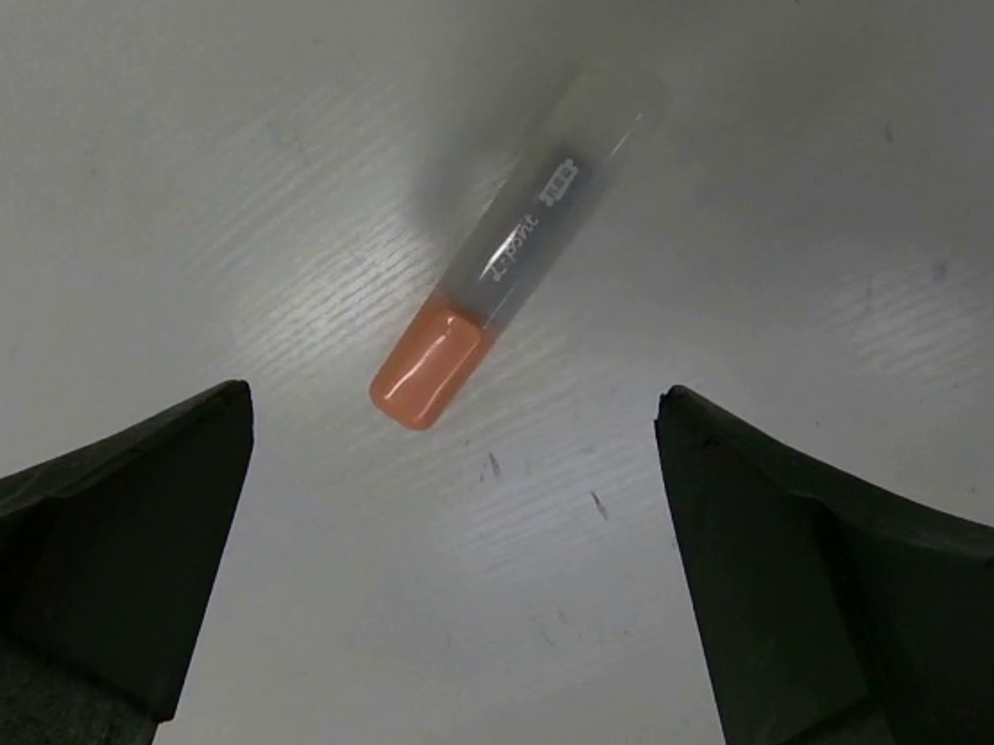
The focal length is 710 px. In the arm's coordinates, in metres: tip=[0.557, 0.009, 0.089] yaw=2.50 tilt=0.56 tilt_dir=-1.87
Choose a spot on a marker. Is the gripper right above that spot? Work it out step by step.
Marker: at (509, 255)
Spot straight below the gripper: (503, 311)
Offset right in the picture ~ 0.001 m
Offset up in the picture ~ 0.017 m
Picture right, in the arm's axes = (cos(yaw), sin(yaw)) = (cos(2.50), sin(2.50)) = (-0.801, 0.598)
Picture up, in the arm's axes = (-sin(yaw), cos(yaw)) = (-0.598, -0.801)
Move = offset right * picture right + offset up * picture up = 0.001 * (-0.801, 0.598) + 0.017 * (-0.598, -0.801) = (-0.011, -0.013) m
Goal = tip + move = (0.557, 0.009) + (-0.011, -0.013) = (0.546, -0.004) m
Length of the move = sqrt((-0.011)**2 + (-0.013)**2) = 0.017 m
Lined up (within 0.02 m)? 0.017 < 0.02, so yes
